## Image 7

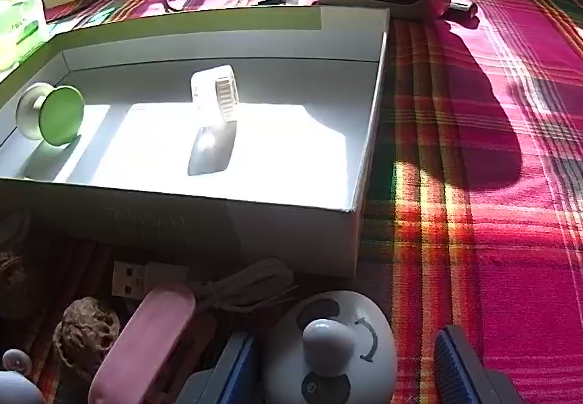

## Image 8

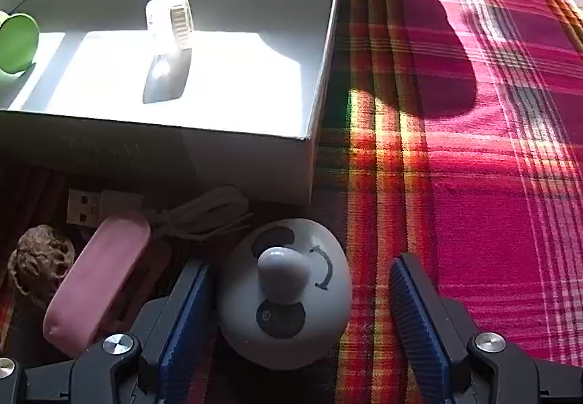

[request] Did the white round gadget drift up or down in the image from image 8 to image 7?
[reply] down
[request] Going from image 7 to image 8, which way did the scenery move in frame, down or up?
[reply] up
